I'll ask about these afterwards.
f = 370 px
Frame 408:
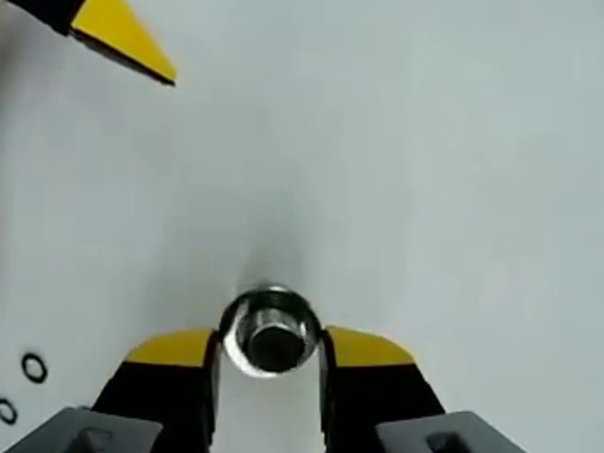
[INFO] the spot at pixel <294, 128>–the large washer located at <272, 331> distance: 11.0 centimetres
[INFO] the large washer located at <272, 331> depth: 10.5 centimetres
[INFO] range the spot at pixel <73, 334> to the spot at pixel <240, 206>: 11.3 centimetres
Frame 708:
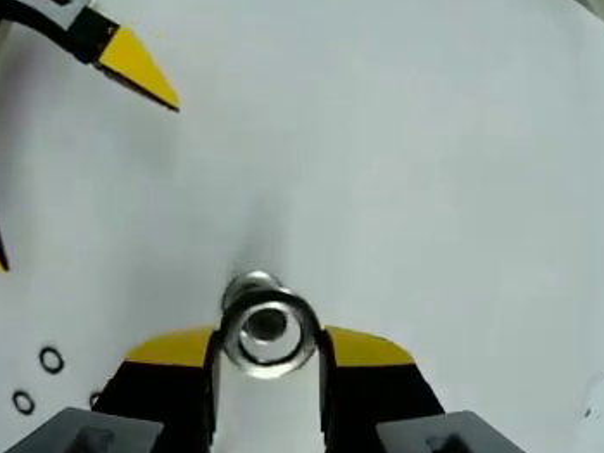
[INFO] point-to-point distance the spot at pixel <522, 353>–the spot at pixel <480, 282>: 8.3 centimetres
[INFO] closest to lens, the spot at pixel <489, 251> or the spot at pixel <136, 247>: the spot at pixel <136, 247>
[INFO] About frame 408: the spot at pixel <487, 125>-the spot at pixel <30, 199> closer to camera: the spot at pixel <30, 199>
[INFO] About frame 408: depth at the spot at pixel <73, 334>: 15.9 centimetres
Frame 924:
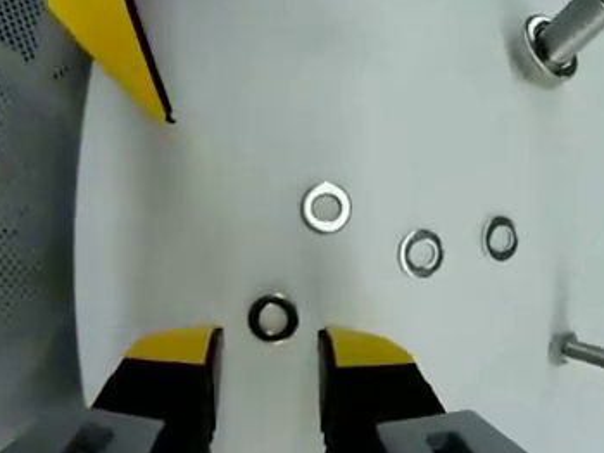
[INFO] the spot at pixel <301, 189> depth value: 14.0 centimetres
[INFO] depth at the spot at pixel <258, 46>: 14.3 centimetres
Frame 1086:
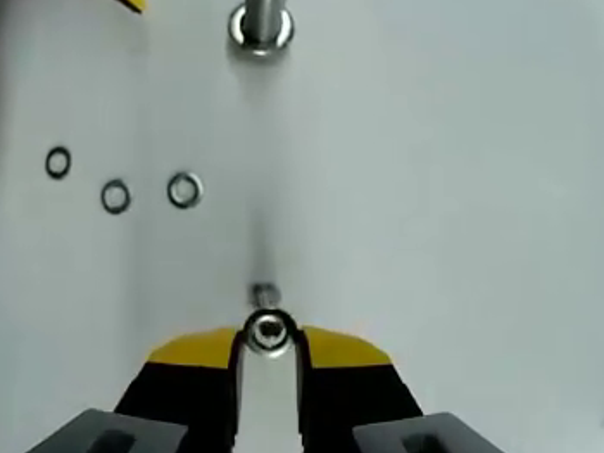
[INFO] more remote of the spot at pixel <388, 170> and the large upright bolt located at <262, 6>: the spot at pixel <388, 170>
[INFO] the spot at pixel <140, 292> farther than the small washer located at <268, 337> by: 5.5 centimetres
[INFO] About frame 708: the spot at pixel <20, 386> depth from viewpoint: 17.5 centimetres
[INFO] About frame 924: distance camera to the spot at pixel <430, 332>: 13.8 centimetres
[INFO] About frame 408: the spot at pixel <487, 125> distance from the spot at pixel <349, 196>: 10.0 centimetres
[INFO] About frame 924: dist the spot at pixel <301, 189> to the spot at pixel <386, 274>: 4.7 centimetres
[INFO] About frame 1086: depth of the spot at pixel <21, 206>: 16.9 centimetres
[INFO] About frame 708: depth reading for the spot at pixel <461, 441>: 5.5 centimetres
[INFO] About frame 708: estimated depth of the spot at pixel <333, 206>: 22.4 centimetres
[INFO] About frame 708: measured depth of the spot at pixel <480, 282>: 24.2 centimetres
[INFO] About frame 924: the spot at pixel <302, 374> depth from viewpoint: 13.6 centimetres
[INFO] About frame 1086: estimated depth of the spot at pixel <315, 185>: 19.6 centimetres
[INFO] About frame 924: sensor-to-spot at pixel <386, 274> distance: 13.9 centimetres
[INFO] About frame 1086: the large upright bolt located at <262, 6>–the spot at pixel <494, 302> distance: 22.1 centimetres
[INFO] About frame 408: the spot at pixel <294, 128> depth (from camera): 18.0 centimetres
